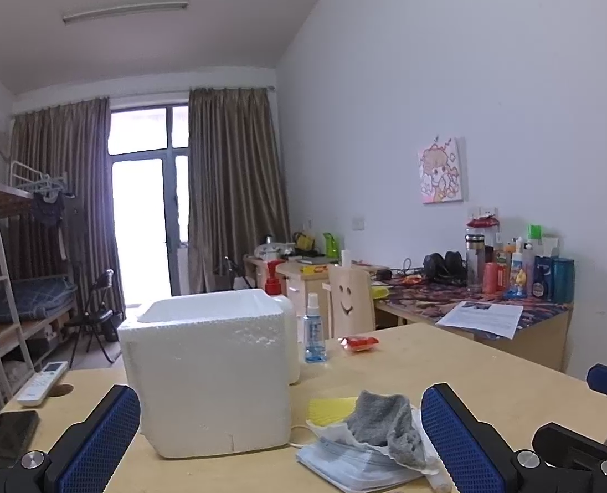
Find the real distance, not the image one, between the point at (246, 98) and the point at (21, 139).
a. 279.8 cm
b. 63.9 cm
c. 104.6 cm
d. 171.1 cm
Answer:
a.
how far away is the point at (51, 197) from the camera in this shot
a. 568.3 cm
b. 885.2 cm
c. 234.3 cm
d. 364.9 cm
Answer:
c.
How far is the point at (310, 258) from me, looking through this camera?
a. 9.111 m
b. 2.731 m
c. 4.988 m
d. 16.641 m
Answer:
b.
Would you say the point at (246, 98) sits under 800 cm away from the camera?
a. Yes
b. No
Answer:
a.
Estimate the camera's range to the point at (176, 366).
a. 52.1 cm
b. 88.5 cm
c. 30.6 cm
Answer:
c.
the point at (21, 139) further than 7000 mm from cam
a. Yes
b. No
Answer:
b.
